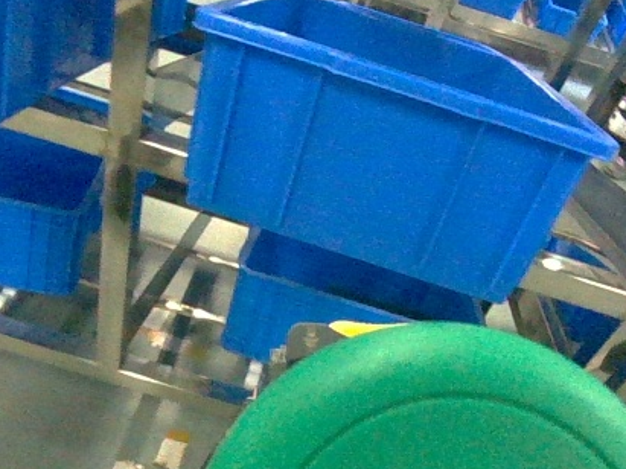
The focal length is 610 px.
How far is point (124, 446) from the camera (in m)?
1.17
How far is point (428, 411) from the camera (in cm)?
7.5
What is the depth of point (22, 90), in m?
0.63
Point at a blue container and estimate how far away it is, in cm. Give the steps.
Location: (358, 133)
Endpoints: (201, 81), (565, 199)
Apparent size = sqrt((565 - 201)**2 + (199 - 81)**2) = 383 px
Actual size ~ 32.8 cm
Depth = focal length * actual size / apparent size = 610 * 32.8 / 383 = 52.2 cm
